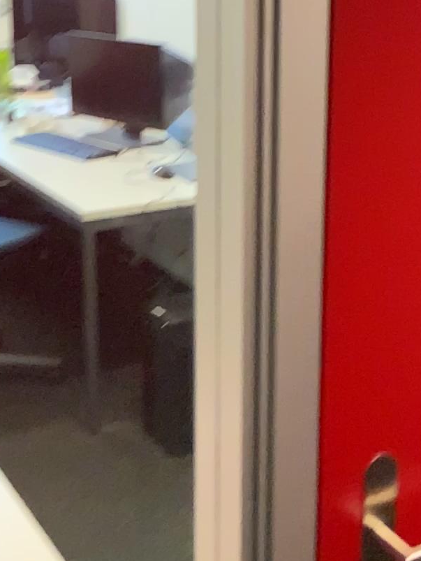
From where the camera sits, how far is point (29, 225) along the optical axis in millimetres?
3618

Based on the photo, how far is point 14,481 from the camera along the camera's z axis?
3.34 m

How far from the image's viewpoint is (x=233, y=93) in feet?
2.98

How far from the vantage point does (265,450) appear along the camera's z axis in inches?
40.0

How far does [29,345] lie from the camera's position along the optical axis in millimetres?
4107

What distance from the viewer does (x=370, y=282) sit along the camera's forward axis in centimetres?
101

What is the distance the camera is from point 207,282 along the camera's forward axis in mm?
966

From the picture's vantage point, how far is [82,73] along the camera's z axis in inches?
171

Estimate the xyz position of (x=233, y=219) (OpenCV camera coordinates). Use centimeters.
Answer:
(2, -5, 93)

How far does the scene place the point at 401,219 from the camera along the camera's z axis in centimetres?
100

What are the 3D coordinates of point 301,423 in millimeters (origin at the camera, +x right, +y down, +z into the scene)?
(83, 129, 1018)
